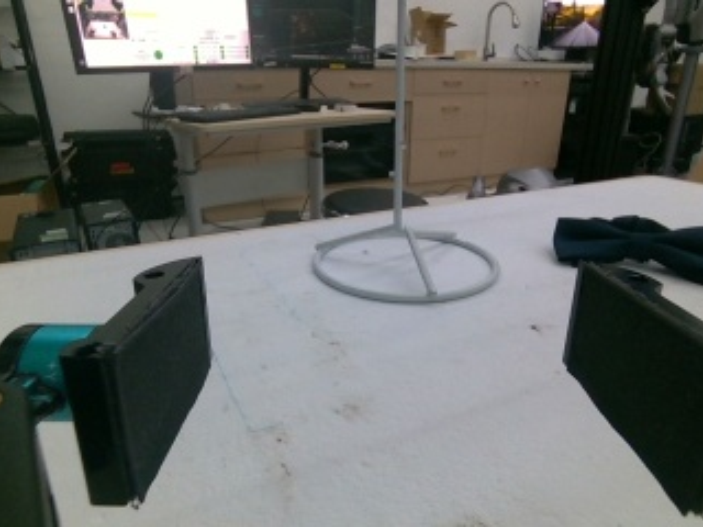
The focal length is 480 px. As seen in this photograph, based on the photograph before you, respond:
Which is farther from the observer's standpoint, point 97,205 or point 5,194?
point 5,194

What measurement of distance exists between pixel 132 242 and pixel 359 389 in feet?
5.19

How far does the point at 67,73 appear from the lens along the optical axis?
2.59 m

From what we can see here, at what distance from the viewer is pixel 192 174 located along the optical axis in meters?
1.76

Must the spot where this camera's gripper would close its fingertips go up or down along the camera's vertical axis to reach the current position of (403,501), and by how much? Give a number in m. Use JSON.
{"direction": "down", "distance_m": 0.075}

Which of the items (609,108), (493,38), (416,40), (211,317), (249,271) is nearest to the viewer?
(211,317)

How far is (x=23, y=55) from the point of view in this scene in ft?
6.97

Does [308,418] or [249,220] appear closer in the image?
[308,418]

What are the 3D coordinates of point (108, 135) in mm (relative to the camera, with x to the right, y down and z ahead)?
(-1282, -679, 2478)

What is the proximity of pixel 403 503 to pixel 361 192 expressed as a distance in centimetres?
141.4

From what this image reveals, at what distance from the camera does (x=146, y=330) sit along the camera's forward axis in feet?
0.23

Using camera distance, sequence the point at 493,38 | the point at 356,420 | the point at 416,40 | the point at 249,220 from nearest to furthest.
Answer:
the point at 356,420 → the point at 249,220 → the point at 416,40 → the point at 493,38

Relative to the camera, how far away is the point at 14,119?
241.7 centimetres

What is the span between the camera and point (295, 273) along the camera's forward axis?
1.157 ft

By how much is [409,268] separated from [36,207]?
230.3cm

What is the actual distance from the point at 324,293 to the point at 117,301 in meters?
0.14

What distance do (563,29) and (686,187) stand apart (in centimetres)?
310.3

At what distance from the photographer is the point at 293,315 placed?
29.2cm

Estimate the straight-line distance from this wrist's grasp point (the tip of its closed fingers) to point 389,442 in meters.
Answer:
0.10

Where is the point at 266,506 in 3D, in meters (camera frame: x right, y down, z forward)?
(-0.029, 0.084, 0.163)

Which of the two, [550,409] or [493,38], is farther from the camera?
[493,38]

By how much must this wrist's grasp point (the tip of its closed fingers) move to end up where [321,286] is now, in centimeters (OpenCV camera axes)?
(-2.8, 0.8, 21.7)

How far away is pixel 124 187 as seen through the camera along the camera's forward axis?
257.2 centimetres

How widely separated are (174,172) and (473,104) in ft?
5.78

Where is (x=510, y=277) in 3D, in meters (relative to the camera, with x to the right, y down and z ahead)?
(0.114, 0.010, 0.345)

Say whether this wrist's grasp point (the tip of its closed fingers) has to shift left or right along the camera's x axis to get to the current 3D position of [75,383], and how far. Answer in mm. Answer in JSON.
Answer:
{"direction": "left", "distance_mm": 44}

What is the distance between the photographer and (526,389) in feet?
0.73
